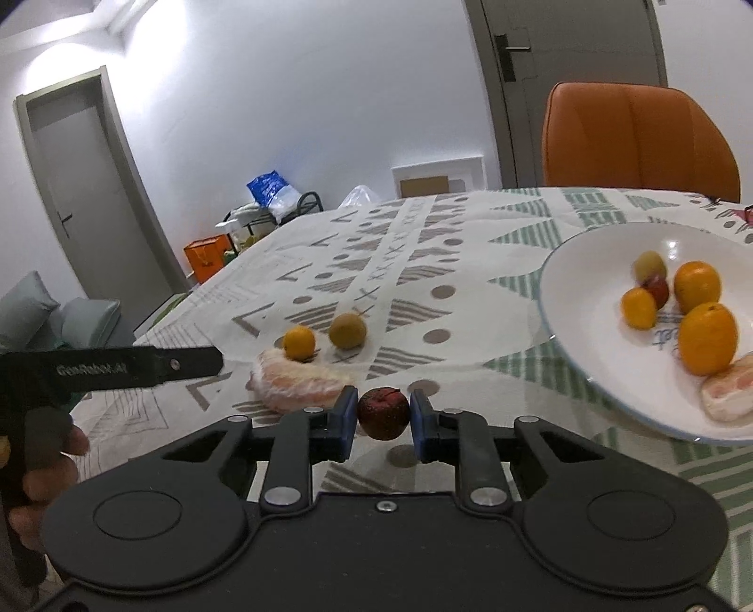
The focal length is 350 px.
[request] Would a gripper starting at the right edge of the image have less or more risk of hitting the plate located at (x=634, y=366) than one at the left edge?
[reply] More.
[request] Compared with the yellow-green fruit located at (x=348, y=328), does the small dark red fruit located at (x=382, y=408) need the focus ring turned more toward infinity?
[reply] No.
[request] Using a heat-style depth colormap where near is light and far is dark, would the small dark red fruit located at (x=382, y=408) or the small yellow fruit located at (x=299, y=342) be the darker patch? Answer the small yellow fruit located at (x=299, y=342) or the small dark red fruit located at (x=382, y=408).
[reply] The small yellow fruit.
